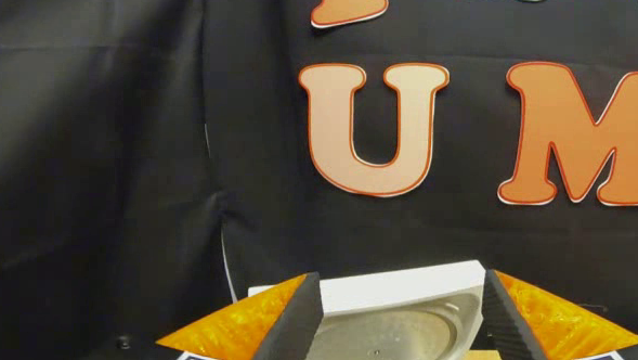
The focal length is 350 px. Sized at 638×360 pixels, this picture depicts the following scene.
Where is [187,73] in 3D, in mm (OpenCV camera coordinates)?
(-336, -279, 778)

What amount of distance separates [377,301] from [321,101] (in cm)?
54.7

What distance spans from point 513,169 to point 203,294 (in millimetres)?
822

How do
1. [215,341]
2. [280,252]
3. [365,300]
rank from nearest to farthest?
[215,341], [365,300], [280,252]

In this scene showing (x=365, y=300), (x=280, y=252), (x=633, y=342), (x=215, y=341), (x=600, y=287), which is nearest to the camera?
(x=633, y=342)

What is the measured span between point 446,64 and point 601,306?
72.1cm

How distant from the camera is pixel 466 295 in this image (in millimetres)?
286

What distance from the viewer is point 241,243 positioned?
923mm

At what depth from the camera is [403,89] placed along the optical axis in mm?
635

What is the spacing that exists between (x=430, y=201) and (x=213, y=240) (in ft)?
1.869

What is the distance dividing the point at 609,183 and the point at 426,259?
1.402 ft

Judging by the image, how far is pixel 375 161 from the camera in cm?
70.7

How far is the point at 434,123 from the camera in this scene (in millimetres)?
628

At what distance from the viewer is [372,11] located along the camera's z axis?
0.623m

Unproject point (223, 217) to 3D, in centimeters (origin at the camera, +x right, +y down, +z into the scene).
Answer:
(-26.0, 11.8, 91.2)

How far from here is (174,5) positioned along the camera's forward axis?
0.693m

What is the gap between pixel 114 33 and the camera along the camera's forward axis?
22.43 inches

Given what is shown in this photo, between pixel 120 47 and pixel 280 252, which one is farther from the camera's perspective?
pixel 280 252

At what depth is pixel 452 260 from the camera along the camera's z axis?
0.685m

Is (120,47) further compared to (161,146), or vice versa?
(161,146)

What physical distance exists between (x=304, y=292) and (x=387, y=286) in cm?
16.6

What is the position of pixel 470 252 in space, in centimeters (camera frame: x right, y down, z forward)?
(30.7, 18.0, 66.2)

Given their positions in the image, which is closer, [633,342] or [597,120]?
[633,342]
